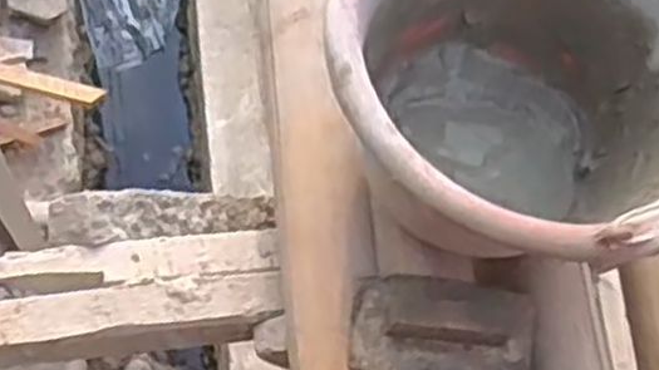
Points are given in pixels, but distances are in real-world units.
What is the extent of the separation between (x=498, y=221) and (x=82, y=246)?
1.081 ft

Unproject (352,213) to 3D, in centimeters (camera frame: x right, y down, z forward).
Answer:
(1.4, 2.0, 66.0)

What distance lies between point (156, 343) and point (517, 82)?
318mm

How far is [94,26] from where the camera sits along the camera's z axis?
2430 mm

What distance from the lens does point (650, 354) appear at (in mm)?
679

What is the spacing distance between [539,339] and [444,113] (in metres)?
0.17

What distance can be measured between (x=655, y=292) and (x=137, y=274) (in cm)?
36.3

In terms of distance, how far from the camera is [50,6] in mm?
1986

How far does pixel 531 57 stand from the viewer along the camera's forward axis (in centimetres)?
68.8

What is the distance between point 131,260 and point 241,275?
0.08 meters

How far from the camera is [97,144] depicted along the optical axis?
2.38m

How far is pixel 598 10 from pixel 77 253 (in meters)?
0.39

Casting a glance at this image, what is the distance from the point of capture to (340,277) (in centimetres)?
63.9

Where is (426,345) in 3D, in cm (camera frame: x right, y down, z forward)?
(6.1, 10.5, 62.6)

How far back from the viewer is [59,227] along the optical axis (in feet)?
2.29

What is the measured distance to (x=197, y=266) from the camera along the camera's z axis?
69.4 centimetres

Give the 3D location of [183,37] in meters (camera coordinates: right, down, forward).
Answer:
(-0.379, -0.380, 2.479)

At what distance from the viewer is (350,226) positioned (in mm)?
657
